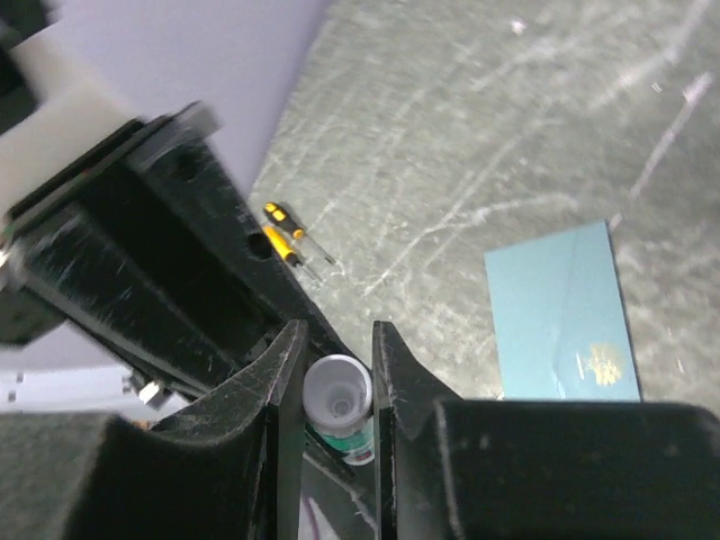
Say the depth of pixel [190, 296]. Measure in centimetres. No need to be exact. Depth: 15cm.
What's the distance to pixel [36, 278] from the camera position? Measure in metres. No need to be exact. 0.13m.
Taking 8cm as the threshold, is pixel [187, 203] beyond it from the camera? Yep
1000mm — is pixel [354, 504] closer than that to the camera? Yep
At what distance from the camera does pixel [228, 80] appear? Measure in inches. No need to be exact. The depth is 27in.
